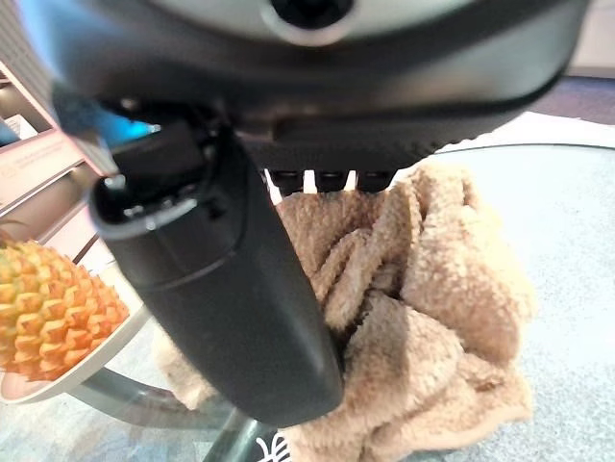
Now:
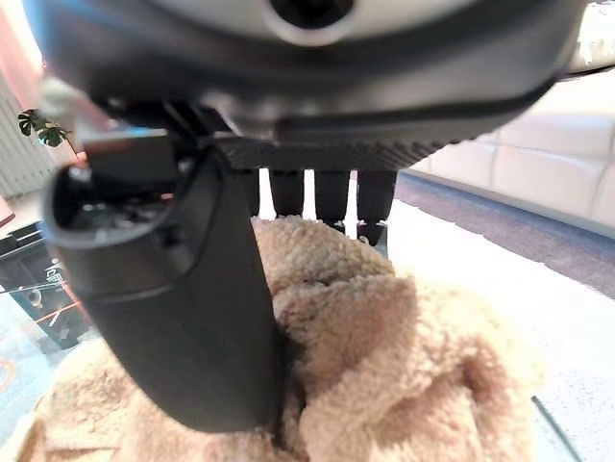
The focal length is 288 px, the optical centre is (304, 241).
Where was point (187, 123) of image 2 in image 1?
on the gripper
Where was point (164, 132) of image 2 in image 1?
moved
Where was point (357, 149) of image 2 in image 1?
on the gripper
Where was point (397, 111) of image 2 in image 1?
on the gripper
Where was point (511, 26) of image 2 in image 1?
on the gripper
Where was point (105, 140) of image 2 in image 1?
moved
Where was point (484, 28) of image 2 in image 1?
on the gripper
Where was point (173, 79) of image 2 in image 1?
on the gripper
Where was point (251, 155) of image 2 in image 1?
on the gripper
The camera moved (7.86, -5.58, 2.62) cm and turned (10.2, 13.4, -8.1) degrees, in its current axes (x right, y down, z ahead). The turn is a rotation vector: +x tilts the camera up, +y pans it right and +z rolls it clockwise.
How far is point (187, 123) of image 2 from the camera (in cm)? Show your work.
In image 1: it moves with the camera, so can't triangulate
Depth ≈ 5.4 cm
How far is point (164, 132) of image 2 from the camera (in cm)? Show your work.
In image 1: it moved, so can't triangulate
Depth ≈ 4.9 cm
